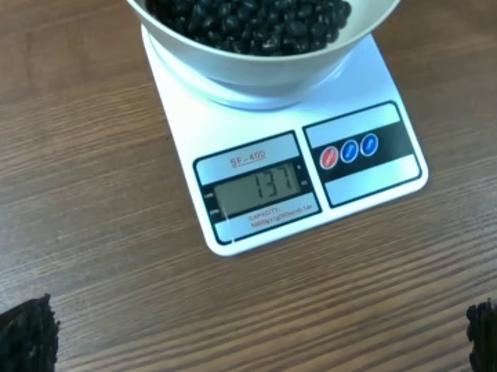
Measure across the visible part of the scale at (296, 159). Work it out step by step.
Actual size ≈ 15.0 cm
Edges: (178, 145), (390, 74)
Apparent size = √((390 - 178)² + (145 - 74)²) = 224 px
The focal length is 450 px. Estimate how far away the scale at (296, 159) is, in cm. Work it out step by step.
Depth = focal length · actual size / apparent size = 450 · 15.0 / 224 = 30.1 cm
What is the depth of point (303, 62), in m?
0.219
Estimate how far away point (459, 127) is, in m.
0.327
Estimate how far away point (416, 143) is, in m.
0.297
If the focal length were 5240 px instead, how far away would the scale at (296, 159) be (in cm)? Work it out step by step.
Depth = focal length · actual size / apparent size = 5240 · 15.0 / 224 = 350.9 cm
